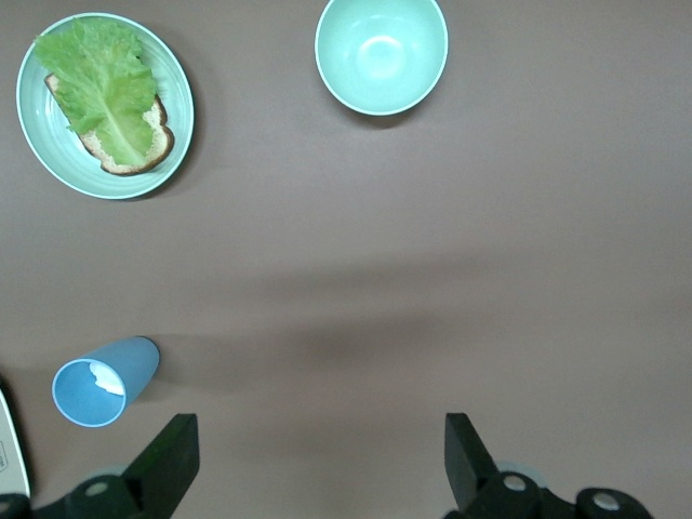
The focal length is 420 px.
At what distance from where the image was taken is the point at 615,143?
19.12 inches

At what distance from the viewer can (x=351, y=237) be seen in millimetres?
514

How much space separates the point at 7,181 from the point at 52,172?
8.1 centimetres

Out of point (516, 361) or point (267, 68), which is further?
point (516, 361)

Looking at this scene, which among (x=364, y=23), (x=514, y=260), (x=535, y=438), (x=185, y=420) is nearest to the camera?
(x=185, y=420)

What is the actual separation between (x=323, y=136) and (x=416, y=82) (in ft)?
0.395

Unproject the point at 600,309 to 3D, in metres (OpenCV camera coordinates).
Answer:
(0.316, 0.057, 0.523)

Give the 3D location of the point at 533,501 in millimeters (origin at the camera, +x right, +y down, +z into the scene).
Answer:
(43, 55, 97)

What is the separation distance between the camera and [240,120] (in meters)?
0.492

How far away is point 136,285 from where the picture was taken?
0.533 m

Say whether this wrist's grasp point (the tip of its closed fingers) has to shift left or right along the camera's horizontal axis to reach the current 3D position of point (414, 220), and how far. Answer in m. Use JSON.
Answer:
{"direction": "right", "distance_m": 0.089}

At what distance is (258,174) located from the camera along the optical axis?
19.81 inches

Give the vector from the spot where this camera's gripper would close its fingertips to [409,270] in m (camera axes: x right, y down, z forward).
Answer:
(0.084, -0.054, 0.356)

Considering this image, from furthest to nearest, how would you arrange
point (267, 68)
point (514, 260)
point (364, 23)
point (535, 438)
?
1. point (535, 438)
2. point (514, 260)
3. point (267, 68)
4. point (364, 23)

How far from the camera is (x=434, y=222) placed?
508 mm

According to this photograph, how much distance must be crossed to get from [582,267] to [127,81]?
1.878 ft

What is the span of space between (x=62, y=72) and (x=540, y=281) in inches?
23.61

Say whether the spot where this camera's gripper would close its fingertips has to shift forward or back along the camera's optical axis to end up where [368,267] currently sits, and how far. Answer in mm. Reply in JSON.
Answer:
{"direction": "forward", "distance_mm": 356}

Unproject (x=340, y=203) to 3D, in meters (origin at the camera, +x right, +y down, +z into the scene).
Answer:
(-0.011, -0.073, 0.507)

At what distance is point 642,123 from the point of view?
48.1cm

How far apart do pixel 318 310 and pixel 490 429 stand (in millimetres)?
280

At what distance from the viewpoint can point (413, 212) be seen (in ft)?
1.661

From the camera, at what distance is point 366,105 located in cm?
45.8

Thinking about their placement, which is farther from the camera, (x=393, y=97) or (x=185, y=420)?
(x=393, y=97)

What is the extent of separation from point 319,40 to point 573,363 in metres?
0.494

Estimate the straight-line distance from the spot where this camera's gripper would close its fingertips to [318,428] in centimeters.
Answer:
43.0

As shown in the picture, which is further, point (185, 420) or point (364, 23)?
point (364, 23)
